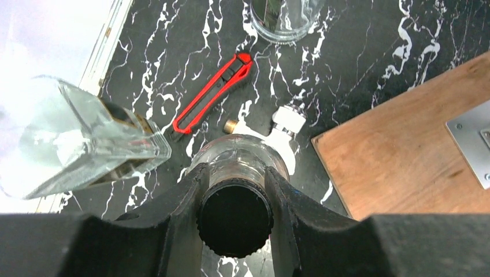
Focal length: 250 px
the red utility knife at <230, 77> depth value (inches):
13.1
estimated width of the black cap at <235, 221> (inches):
1.2
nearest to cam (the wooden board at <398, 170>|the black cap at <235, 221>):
black cap
